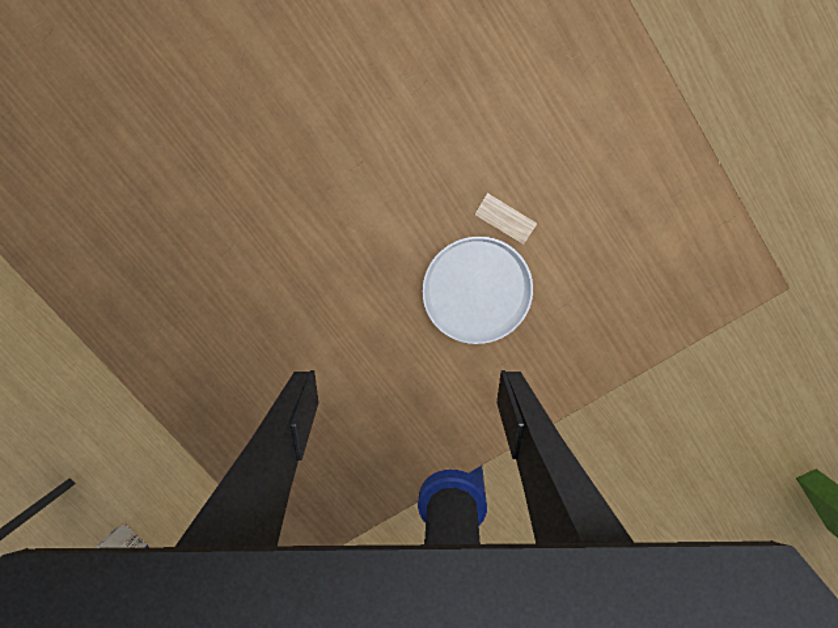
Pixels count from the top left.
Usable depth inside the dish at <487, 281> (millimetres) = 17
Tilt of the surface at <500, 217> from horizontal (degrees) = 0
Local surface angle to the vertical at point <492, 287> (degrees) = 90
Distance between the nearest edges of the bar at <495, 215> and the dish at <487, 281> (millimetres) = 11
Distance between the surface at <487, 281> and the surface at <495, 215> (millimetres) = 73
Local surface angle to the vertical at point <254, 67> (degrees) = 90
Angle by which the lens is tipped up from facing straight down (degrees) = 16
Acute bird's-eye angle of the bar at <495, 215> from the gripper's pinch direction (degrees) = 29
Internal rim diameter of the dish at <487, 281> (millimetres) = 116
